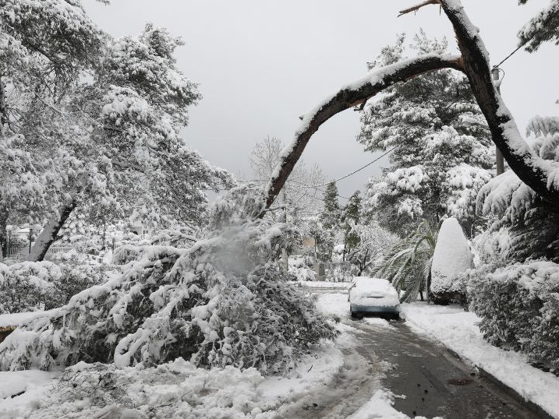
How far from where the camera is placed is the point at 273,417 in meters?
4.23

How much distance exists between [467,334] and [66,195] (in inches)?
467

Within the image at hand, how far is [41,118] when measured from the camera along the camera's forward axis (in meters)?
13.5

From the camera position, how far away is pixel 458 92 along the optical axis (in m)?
23.7

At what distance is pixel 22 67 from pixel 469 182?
2049 centimetres

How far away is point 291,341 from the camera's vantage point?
6888 millimetres

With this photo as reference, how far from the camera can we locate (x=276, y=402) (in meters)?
4.82

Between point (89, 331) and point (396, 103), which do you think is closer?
point (89, 331)

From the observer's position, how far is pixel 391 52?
26396 mm

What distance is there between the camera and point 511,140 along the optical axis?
6607mm

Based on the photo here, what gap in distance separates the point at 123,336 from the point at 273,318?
2282 mm

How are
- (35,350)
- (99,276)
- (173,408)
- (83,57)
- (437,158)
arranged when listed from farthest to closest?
(437,158)
(83,57)
(99,276)
(35,350)
(173,408)

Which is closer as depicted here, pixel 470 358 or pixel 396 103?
pixel 470 358

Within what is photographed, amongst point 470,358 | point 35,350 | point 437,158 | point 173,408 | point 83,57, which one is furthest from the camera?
point 437,158

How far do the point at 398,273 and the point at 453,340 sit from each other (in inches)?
314

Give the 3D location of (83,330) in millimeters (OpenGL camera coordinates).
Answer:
(-2899, -1795, -6149)

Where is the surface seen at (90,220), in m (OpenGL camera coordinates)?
(-6.82, -0.41, -15.06)

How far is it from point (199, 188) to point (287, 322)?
11.9 m

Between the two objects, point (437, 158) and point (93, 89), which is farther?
point (437, 158)

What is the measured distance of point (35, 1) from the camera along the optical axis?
38.6 ft

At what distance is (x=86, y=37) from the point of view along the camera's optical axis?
43.7ft

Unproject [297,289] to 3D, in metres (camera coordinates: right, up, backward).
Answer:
(0.36, -1.55, -7.85)

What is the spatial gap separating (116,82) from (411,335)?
14516 mm
